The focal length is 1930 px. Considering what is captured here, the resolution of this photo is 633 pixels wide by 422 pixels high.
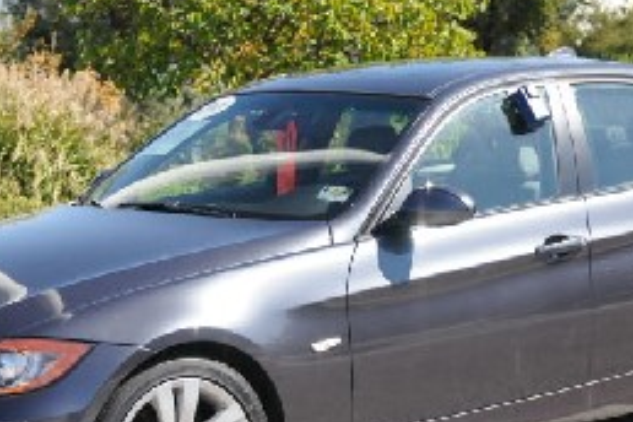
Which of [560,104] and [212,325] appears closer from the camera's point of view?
[212,325]

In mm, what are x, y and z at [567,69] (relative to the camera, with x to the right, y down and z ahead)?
(1016, -570, 7800)

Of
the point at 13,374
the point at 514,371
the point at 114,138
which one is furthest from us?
the point at 114,138

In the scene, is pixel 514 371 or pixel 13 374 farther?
pixel 514 371

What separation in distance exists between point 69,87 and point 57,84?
0.95 ft

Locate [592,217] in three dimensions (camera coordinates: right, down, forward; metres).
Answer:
(1.06, 0.02, 7.41)

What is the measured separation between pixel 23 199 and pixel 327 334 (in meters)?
7.12

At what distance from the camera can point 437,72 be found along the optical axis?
25.1ft

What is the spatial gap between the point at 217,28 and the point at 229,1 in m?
0.34

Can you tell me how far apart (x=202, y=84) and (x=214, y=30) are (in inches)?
30.5

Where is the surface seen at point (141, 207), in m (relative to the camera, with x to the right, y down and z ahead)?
(-0.66, -0.01, 7.25)

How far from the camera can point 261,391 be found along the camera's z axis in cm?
642

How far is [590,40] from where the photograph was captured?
43916mm

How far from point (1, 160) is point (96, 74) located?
380 cm

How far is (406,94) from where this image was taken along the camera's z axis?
7.36m

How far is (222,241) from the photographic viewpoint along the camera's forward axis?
6.55 m

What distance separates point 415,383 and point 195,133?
161 centimetres

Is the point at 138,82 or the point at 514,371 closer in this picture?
the point at 514,371

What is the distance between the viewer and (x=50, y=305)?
610cm

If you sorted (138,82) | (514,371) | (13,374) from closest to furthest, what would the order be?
(13,374)
(514,371)
(138,82)

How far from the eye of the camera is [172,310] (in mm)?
6155

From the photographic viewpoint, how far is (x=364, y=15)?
16.9m

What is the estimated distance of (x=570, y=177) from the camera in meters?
7.48
